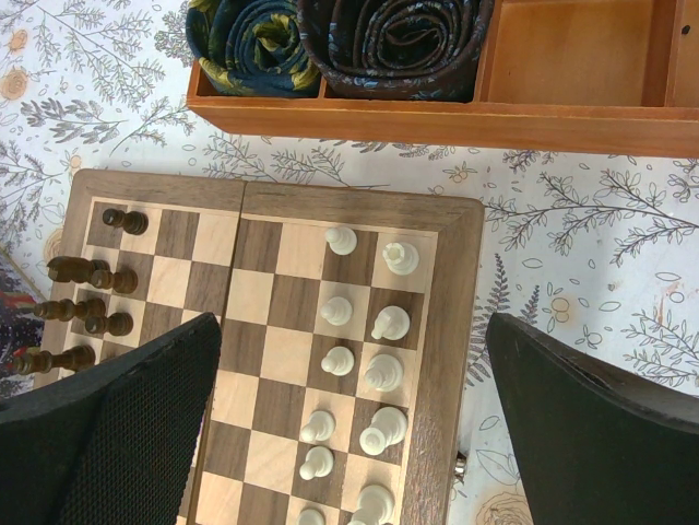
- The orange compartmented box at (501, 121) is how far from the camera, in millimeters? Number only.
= 237
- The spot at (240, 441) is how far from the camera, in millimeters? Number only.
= 276
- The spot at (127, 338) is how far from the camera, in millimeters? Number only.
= 309
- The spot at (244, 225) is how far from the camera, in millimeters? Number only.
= 290
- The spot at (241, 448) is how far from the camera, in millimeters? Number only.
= 275
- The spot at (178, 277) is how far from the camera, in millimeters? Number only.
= 301
